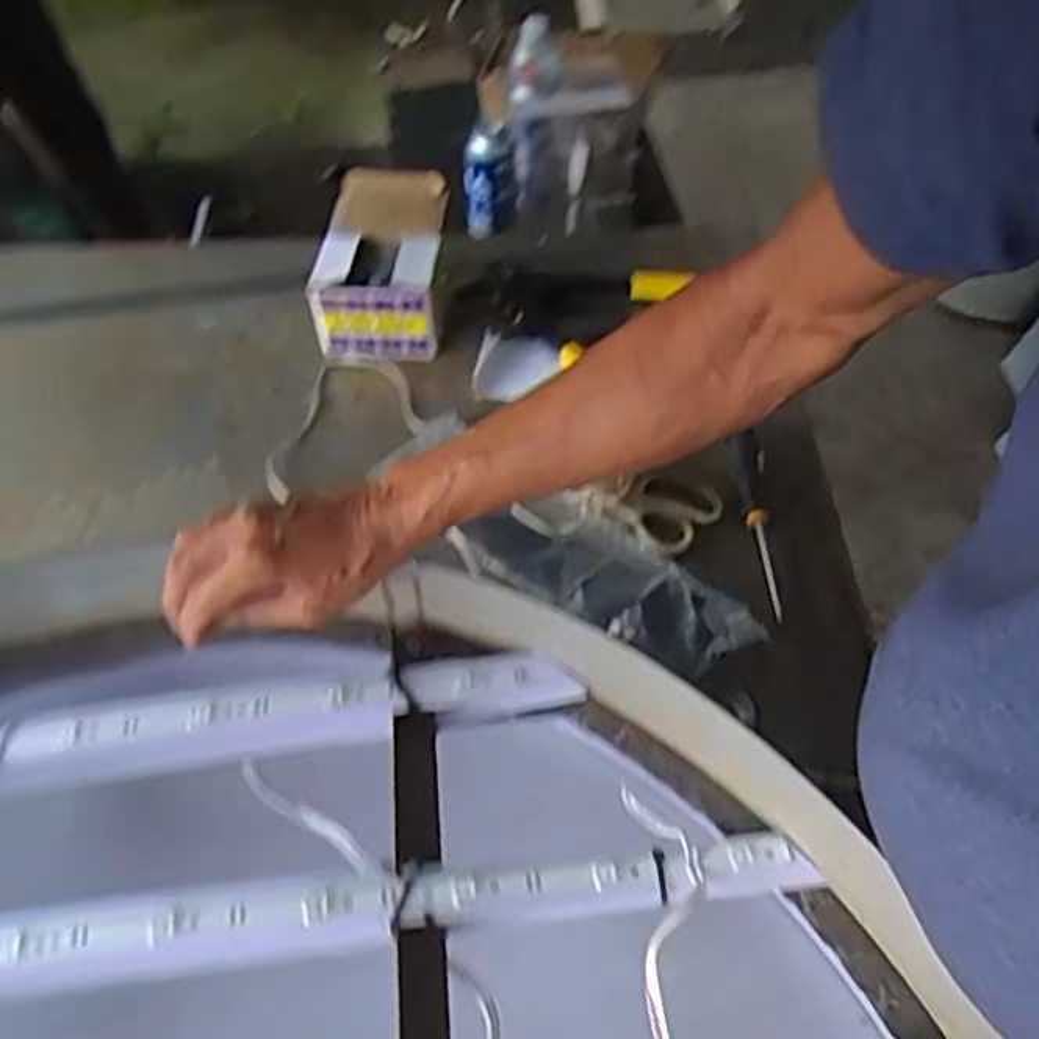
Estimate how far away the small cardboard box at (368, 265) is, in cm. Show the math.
Edges: (373, 168), (373, 361)
True span ≈ 19.1 cm
Apparent span = 361 - 168 = 193 px
Focal length ≈ 910 px
Distance from the camera = focal length · true span / apparent span = 910 · 19.1 / 193 = 90.1 cm
